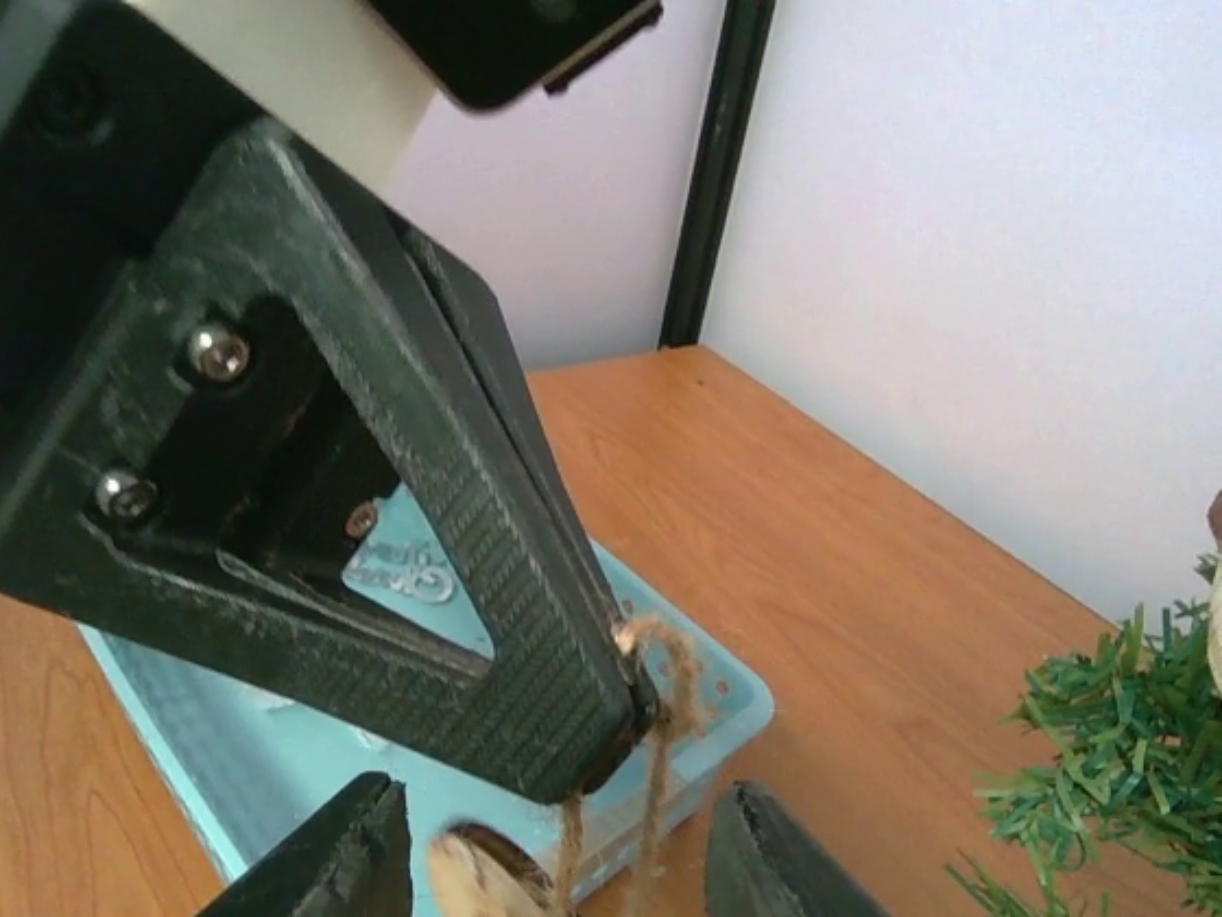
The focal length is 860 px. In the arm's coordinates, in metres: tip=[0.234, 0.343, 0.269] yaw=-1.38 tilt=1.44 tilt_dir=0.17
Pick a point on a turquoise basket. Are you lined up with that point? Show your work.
Turquoise basket: at (236, 752)
Where the gripper would land if lowered vertically: (570, 810)
Offset right in the picture ≈ -0.119 m
Offset up in the picture ≈ 0.196 m
Picture right, in the arm's axes = (cos(yaw), sin(yaw)) = (cos(-1.38), sin(-1.38)) = (0.190, -0.982)
Picture up, in the arm's axes = (-sin(yaw), cos(yaw)) = (0.982, 0.190)
Move = offset right × picture right + offset up × picture up = -0.119 × (0.190, -0.982) + 0.196 × (0.982, 0.190) = (0.170, 0.154) m
New position = tip + move = (0.234, 0.343) + (0.170, 0.154) = (0.404, 0.497) m
Distance to move = √(0.170² + 0.154²) = 0.229 m
Lined up (within 0.02 m)? 0.229 ≥ 0.02, so no
